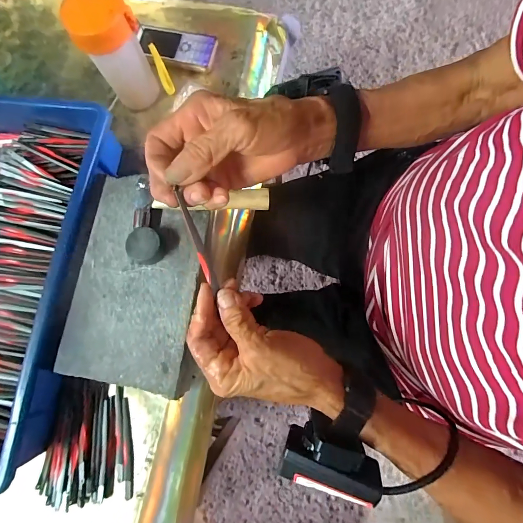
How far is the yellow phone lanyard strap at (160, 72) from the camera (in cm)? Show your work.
Endpoints: (149, 43), (173, 95)
Real size ≈ 7.7 cm
Apparent size = sqrt((173 - 149)^2 + (95 - 43)^2) = 57 px
Focal length ≈ 320 px
Depth = focal length * real size / apparent size = 320 * 7.7 / 57 = 43.2 cm
